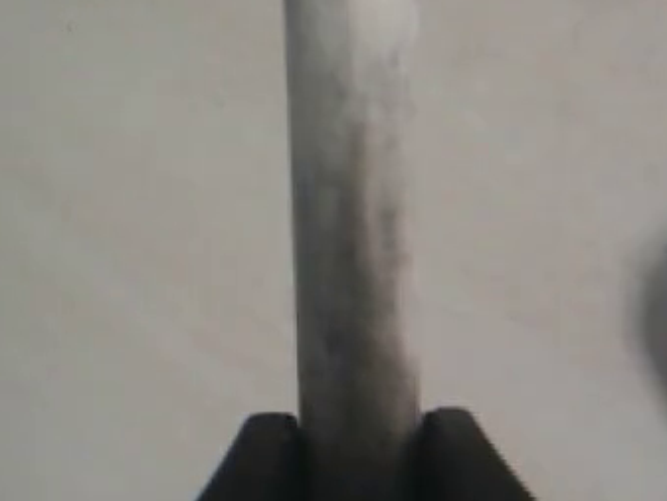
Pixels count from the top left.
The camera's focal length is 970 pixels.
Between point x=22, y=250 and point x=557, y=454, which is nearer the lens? Point x=557, y=454.
